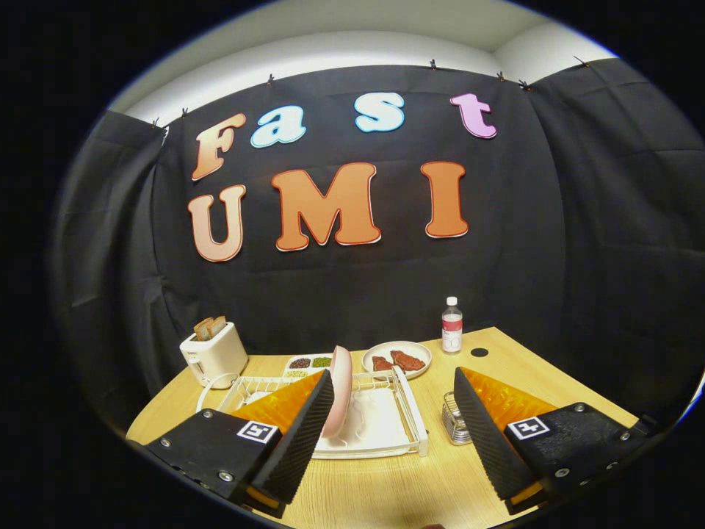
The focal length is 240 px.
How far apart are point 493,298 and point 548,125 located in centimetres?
88.1

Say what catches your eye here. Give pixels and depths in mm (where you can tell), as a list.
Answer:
- toaster [214,353]: 514 mm
- wooden table [384,485]
- compartment tray [308,363]: 647 mm
- white dish rack [384,430]: 347 mm
- small wire basket [456,420]
- pink plate [340,389]

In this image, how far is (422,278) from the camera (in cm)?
76.5

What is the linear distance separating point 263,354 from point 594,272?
129.3 centimetres

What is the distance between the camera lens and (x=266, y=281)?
80.2 centimetres

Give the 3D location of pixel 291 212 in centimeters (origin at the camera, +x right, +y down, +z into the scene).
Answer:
(-20.6, -19.4, 76.1)

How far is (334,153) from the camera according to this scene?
725mm

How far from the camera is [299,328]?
0.82m

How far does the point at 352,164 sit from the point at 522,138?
68.5cm

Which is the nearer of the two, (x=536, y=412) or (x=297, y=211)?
(x=536, y=412)

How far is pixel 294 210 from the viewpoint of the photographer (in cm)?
75.9

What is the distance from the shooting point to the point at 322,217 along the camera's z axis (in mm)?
757

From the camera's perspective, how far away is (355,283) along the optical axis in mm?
782

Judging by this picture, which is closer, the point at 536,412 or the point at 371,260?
the point at 536,412

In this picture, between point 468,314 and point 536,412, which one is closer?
point 536,412

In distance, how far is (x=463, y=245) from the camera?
2.433 feet

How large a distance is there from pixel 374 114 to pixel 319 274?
67.1 centimetres

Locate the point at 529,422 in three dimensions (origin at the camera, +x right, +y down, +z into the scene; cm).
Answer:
(6.3, 6.9, 5.2)
